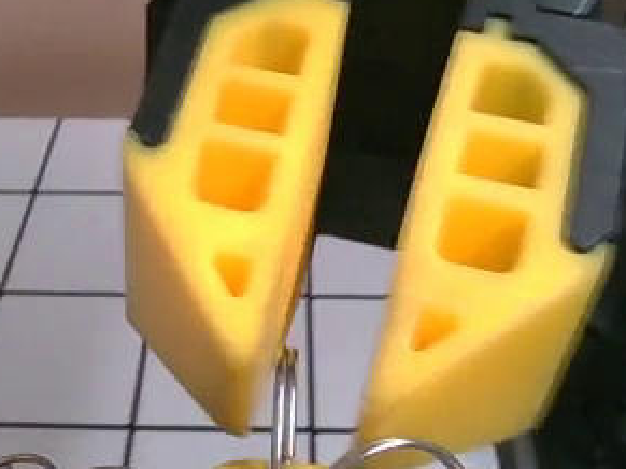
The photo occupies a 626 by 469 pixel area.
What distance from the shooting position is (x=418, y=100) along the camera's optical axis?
0.527 feet

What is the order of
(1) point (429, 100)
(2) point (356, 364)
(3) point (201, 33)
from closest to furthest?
(3) point (201, 33), (1) point (429, 100), (2) point (356, 364)

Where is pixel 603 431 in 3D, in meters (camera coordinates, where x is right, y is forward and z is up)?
(0.151, 0.460, -0.103)

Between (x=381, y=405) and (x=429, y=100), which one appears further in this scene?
(x=429, y=100)

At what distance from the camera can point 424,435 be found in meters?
0.108

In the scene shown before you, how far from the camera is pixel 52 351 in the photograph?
50.9 cm

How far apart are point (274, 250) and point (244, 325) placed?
1.1 cm

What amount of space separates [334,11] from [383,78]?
0.032m

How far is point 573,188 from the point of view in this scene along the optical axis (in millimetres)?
115

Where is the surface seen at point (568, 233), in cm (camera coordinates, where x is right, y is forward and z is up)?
(3.2, 11.1, 0.0)

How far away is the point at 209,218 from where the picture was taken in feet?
0.358

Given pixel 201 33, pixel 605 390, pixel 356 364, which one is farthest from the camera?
pixel 356 364

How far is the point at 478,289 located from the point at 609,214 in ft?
0.070

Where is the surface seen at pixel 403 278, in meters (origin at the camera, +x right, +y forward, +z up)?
(0.011, 0.107, -0.005)

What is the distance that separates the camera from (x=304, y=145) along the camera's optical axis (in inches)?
4.55

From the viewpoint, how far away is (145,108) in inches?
4.64

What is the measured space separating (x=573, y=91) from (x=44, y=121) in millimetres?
616

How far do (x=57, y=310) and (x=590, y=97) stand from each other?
461mm

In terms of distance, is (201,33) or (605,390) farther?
(605,390)

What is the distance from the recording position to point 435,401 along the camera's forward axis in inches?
4.09

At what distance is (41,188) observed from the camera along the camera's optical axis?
2.034 ft

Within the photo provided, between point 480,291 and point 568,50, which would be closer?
point 480,291

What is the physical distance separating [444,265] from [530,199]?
16mm
